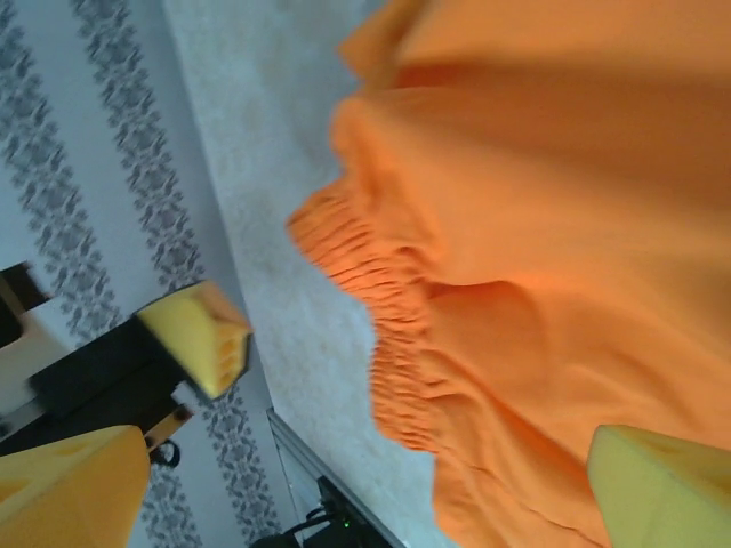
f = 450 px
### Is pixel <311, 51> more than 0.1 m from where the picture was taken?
yes

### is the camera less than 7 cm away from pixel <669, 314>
no

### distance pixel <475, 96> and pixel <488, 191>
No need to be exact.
3 cm

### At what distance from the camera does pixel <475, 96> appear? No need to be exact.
16 cm

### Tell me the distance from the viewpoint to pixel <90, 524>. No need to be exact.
8 cm

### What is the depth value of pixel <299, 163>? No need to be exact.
38 cm

